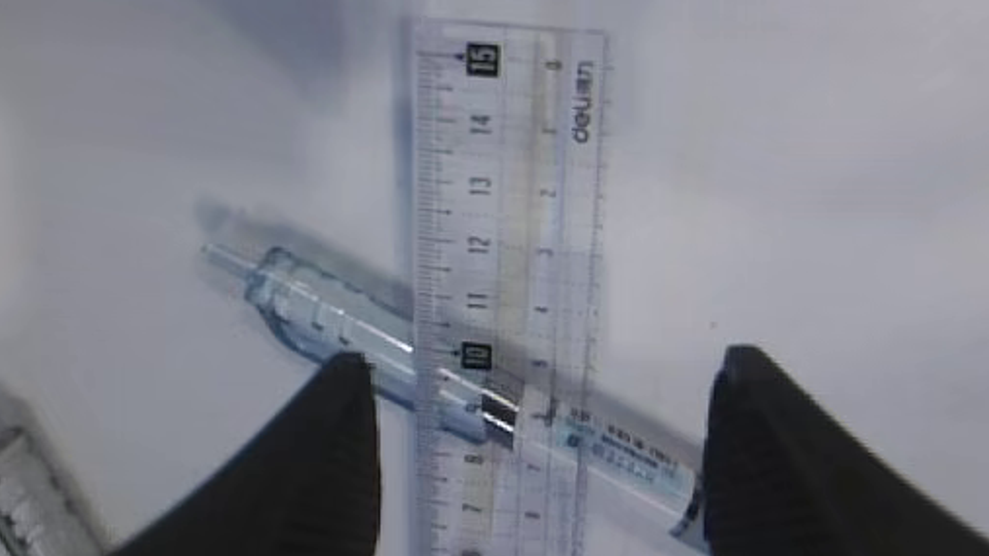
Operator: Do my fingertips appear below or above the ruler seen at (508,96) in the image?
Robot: Below
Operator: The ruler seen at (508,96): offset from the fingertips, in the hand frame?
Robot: Left by 0.3 cm, up by 2.5 cm, forward by 3.7 cm
